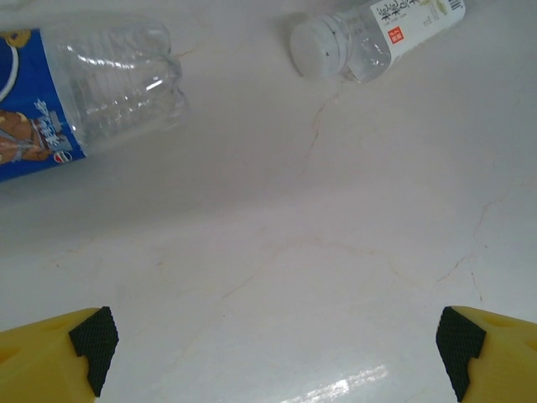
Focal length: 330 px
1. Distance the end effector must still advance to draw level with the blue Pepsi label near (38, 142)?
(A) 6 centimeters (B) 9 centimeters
B
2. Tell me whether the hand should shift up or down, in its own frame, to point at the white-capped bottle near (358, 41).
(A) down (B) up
B
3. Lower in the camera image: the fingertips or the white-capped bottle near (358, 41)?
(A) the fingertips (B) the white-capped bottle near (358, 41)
A
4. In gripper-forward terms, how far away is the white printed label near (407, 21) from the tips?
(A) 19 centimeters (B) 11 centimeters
A
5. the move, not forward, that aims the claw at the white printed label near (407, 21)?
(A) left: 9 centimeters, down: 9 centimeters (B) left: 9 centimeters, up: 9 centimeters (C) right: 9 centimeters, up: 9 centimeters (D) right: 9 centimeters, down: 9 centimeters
C
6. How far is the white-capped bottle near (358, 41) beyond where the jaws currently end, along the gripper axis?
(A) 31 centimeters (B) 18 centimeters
B
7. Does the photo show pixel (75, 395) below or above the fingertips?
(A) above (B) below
B
